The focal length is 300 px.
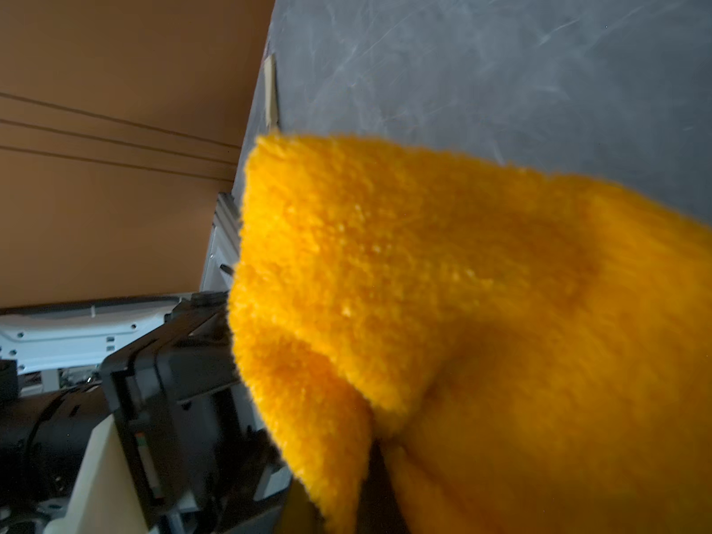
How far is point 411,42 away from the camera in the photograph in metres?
0.288

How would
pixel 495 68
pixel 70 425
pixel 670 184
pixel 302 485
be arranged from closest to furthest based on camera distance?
pixel 302 485, pixel 70 425, pixel 670 184, pixel 495 68

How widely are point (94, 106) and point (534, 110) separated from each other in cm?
60.5

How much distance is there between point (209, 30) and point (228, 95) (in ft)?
0.307

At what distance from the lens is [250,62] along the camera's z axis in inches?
20.55

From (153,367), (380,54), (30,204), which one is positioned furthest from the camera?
(30,204)

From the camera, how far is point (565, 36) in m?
0.204

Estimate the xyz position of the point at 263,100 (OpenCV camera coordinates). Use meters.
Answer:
(-0.161, -0.268, 0.503)

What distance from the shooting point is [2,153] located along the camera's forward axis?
1.390 feet

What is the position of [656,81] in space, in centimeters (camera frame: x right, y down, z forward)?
(17.0, -9.8, 17.5)

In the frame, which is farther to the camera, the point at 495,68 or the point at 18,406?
the point at 495,68

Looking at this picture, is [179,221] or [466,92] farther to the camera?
[179,221]

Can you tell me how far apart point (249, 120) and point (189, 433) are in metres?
0.533

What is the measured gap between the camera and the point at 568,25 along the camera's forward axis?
0.202 metres

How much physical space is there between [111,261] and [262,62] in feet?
1.610

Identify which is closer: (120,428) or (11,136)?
(120,428)

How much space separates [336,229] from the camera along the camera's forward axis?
57mm

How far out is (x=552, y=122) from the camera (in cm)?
21.1

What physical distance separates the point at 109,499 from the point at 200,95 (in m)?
0.579

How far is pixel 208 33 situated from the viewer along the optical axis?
1.540 feet

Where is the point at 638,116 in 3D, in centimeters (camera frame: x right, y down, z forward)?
(16.5, -8.2, 18.1)

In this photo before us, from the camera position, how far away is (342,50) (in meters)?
0.358

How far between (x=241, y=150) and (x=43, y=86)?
297 millimetres
